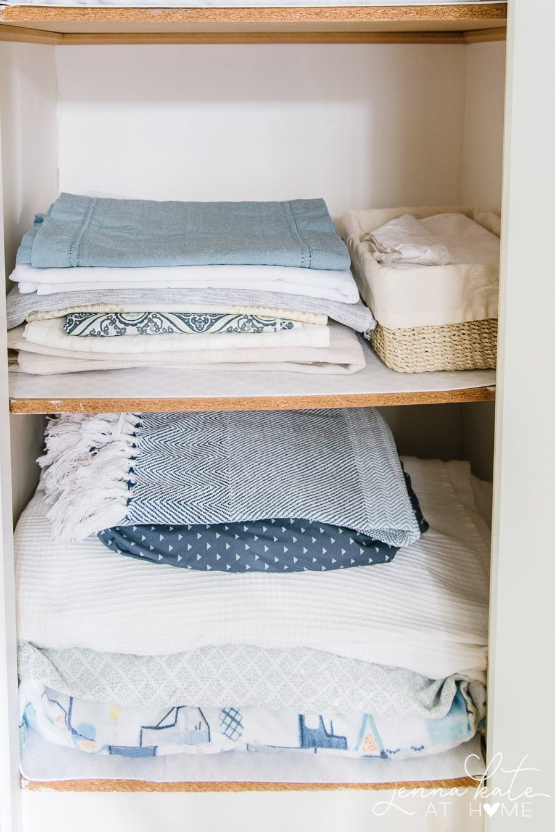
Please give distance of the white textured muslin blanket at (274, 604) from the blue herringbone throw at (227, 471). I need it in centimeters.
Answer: 18
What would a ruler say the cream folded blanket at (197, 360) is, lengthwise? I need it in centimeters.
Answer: 40
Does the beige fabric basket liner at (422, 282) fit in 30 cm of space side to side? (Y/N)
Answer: Y
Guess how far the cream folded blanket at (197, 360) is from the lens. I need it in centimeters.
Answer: 155
